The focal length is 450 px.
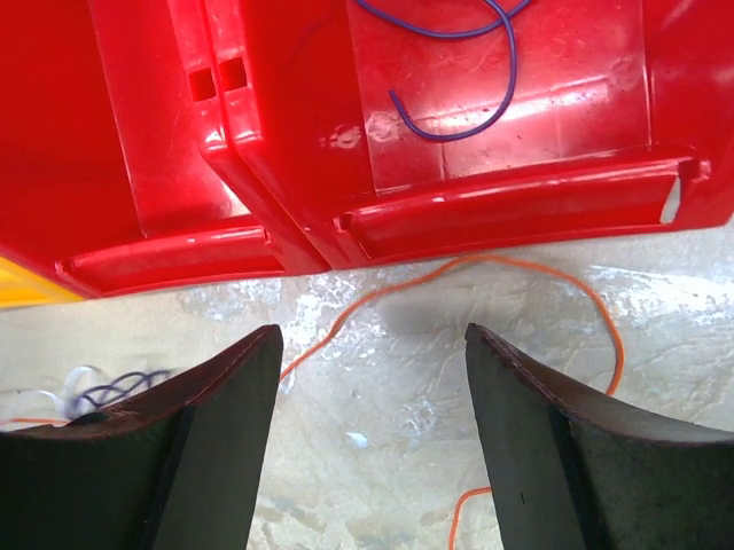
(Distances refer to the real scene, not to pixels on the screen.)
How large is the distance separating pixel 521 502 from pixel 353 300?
11.5cm

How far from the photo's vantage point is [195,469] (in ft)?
0.264

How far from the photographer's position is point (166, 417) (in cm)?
7.3

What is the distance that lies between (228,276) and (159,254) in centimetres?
2.6

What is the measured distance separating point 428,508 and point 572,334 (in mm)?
103

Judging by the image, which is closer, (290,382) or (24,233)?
(24,233)

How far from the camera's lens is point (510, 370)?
4.04 inches

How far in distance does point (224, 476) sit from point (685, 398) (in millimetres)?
159

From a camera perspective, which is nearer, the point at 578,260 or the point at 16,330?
the point at 578,260

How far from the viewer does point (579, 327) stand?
6.63 inches

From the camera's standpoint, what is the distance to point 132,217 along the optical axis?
214 millimetres

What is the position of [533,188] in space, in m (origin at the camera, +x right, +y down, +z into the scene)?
(0.043, -0.026, 0.124)

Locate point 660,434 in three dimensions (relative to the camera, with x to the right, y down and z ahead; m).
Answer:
(0.041, 0.022, 0.065)

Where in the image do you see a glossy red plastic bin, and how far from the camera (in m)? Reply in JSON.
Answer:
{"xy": [505, 206], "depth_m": 0.129}

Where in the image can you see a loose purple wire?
(514, 69)

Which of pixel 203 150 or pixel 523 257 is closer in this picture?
pixel 203 150

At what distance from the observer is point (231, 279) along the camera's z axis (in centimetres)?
17.2

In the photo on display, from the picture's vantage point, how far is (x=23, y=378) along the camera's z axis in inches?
10.76

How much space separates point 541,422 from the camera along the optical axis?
0.272ft
